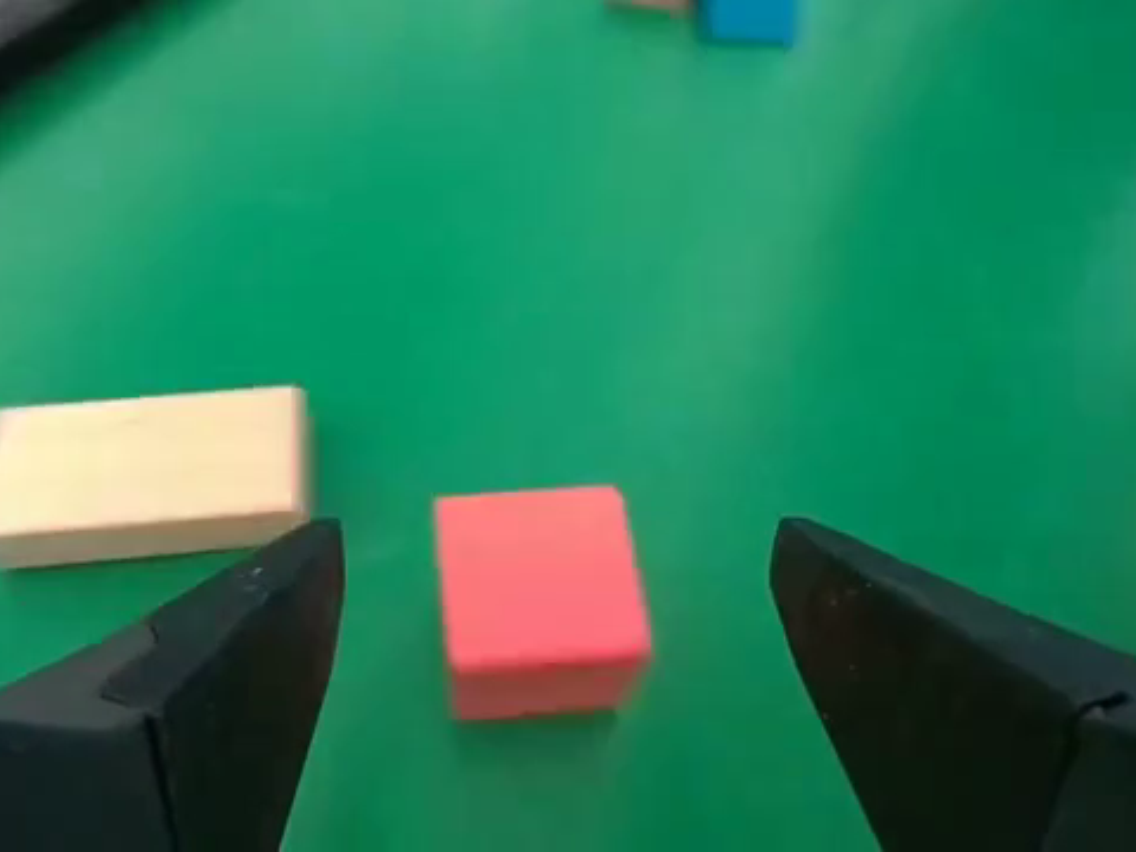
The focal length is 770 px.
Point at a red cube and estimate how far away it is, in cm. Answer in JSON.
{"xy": [545, 614], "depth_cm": 11.7}
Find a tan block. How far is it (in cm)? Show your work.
Location: (157, 474)
Edges: (125, 401), (137, 554)
Size in the image = sqrt((137 - 125)^2 + (554 - 401)^2) = 153 px
True size: about 3.1 cm
Depth = focal length * true size / size in the image = 770 * 3.1 / 153 = 15.6 cm
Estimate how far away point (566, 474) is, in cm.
16.4
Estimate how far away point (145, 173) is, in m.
0.21
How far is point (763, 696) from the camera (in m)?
0.14
